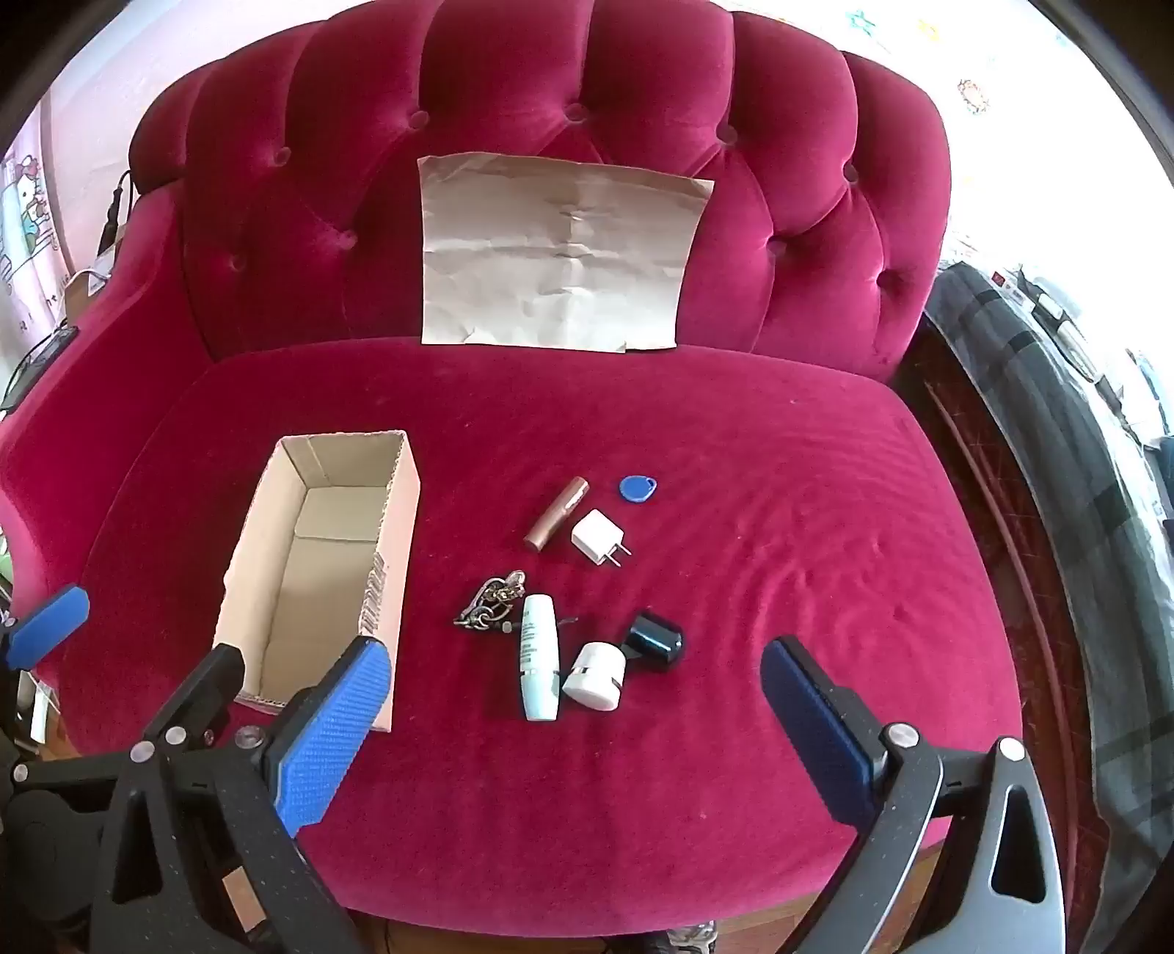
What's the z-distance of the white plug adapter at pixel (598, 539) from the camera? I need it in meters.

0.343m

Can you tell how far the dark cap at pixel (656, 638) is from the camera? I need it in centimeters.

29.0cm

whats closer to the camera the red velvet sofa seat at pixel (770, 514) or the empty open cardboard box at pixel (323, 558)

the empty open cardboard box

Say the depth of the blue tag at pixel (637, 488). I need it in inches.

15.5in

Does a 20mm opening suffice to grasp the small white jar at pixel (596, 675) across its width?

nope

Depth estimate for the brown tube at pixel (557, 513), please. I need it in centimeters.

36.1cm

